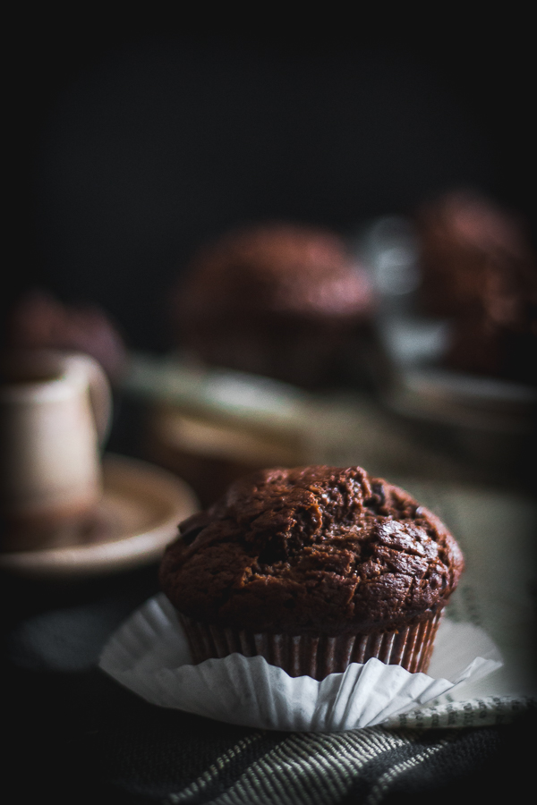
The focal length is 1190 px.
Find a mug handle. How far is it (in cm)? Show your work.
Location: (97, 394)
Edge pixels: (86, 354), (106, 440)
Size in the image = sqrt((106 - 86)**2 + (440 - 354)**2) = 88 px
Actual size ~ 3.3 cm
Depth = focal length * actual size / size in the image = 1190 * 3.3 / 88 = 44.6 cm
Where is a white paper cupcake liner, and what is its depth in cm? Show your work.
Location: (271, 687)
Edge pixels: (103, 669), (493, 669)
Size in the image = 493 - 103 = 390 px
Actual size ~ 9.3 cm
Depth = focal length * actual size / size in the image = 1190 * 9.3 / 390 = 28.4 cm
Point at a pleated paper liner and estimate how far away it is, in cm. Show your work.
Location: (317, 648)
Edge pixels: (190, 644), (431, 649)
Size in the image = sqrt((431 - 190)**2 + (649 - 644)**2) = 241 px
Actual size ~ 5.9 cm
Depth = focal length * actual size / size in the image = 1190 * 5.9 / 241 = 29.1 cm
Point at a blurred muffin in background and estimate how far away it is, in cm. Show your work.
Location: (274, 303)
Edge pixels: (174, 305), (372, 301)
Size in the image = sqrt((372 - 174)**2 + (305 - 301)**2) = 198 px
Actual size ~ 9.1 cm
Depth = focal length * actual size / size in the image = 1190 * 9.1 / 198 = 54.7 cm
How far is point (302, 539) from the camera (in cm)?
28.8
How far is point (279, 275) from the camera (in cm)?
53.4
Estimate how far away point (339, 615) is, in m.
0.279
